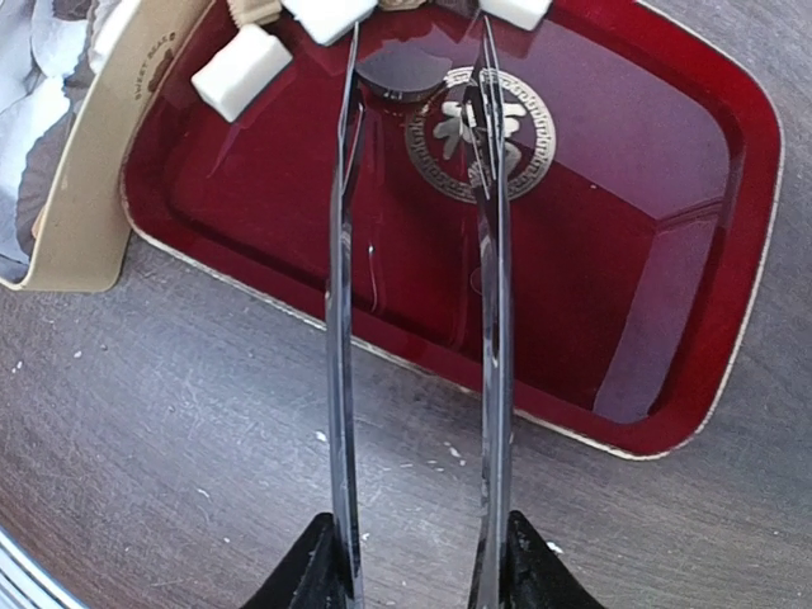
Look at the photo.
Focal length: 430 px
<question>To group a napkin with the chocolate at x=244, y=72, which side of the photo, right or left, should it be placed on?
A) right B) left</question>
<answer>B) left</answer>
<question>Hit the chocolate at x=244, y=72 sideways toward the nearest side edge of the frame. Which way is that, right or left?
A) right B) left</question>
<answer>B) left</answer>
